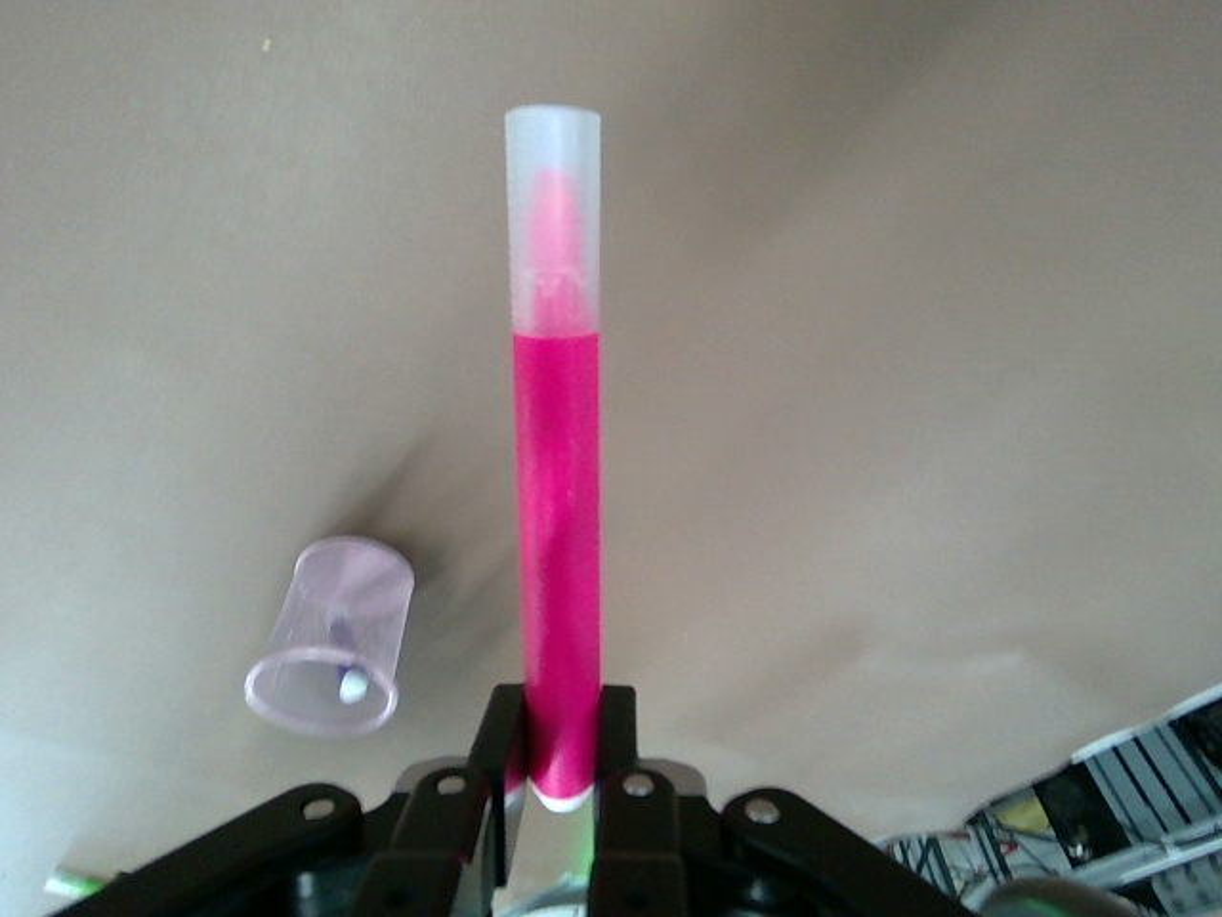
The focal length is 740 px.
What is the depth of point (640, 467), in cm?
47.1
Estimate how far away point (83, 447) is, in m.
0.44
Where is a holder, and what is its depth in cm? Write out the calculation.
Position in the image: (340, 640)
Opposite edges: (314, 736), (344, 536)
Apparent span = sqrt((344 - 314)^2 + (736 - 536)^2) = 202 px
Actual span ≈ 13.1 cm
Depth = focal length * actual span / apparent span = 740 * 13.1 / 202 = 48.0 cm
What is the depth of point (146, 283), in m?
0.38
